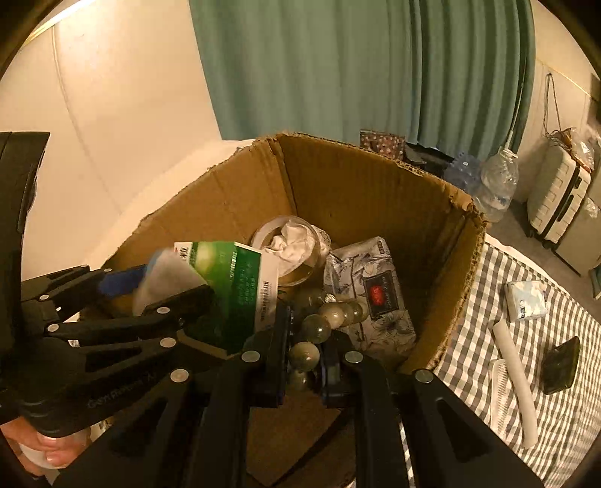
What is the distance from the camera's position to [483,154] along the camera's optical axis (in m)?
1.21

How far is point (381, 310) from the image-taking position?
15.7cm

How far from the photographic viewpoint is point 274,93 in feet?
2.08

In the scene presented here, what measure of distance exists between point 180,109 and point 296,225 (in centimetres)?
43.0

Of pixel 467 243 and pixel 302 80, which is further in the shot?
pixel 302 80

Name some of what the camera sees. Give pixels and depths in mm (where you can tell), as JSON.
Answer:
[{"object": "floral tissue pack", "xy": [368, 296], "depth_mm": 169}, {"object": "tissue packet", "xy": [526, 300]}, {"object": "curtain", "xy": [357, 63], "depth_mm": 824}, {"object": "checked cloth", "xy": [530, 374]}, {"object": "comb", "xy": [499, 398]}, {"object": "open cardboard box", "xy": [375, 180], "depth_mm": 177}]

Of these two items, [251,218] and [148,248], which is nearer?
[148,248]

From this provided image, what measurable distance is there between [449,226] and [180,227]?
0.22 meters

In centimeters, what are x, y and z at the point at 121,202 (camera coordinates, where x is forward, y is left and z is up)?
(40.3, 40.9, 11.1)

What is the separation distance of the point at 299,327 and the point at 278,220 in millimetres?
180

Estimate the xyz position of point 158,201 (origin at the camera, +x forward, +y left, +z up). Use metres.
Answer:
(0.403, 0.291, 0.104)

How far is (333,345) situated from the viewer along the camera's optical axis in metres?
0.09

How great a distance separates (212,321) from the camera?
0.489ft

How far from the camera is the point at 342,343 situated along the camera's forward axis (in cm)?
9.0

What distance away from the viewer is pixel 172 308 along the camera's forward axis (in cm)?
10.1

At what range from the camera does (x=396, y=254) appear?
0.695 ft

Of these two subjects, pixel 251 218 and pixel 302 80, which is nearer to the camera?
pixel 251 218

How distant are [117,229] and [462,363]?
61.8cm
